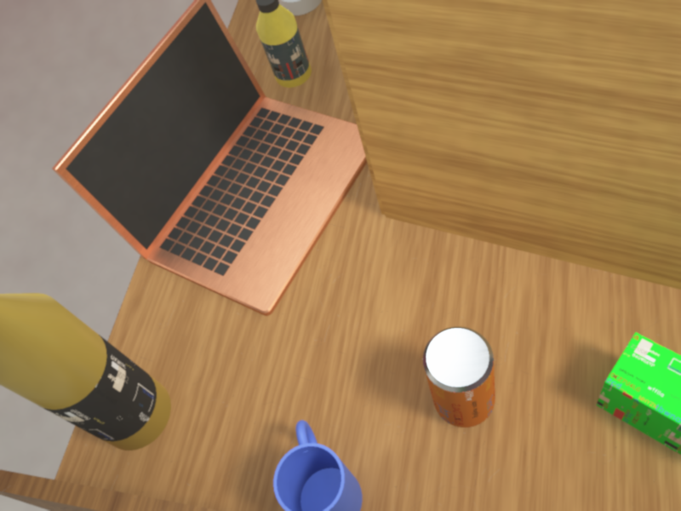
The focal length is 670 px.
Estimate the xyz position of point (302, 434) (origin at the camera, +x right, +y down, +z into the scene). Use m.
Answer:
(-0.038, 0.178, 0.668)

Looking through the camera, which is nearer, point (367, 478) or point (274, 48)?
point (367, 478)

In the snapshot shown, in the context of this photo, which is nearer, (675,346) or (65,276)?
(675,346)

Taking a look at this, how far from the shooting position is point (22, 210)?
2323 millimetres

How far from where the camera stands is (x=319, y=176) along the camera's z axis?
91.9 cm

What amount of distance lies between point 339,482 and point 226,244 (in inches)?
13.61

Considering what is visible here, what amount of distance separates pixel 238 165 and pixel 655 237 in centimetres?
54.9

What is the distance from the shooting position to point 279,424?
76.5cm

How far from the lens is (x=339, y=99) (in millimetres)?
1000

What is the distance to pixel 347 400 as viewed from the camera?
30.02 inches

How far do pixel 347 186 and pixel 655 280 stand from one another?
15.43 inches

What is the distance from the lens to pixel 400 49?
1.978ft

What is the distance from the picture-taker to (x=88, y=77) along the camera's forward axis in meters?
2.61

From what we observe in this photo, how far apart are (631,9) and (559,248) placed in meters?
0.34

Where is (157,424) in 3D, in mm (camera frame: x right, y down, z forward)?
(-211, 194, 775)

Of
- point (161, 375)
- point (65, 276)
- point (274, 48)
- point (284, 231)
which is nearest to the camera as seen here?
point (161, 375)

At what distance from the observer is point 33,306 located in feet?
1.95
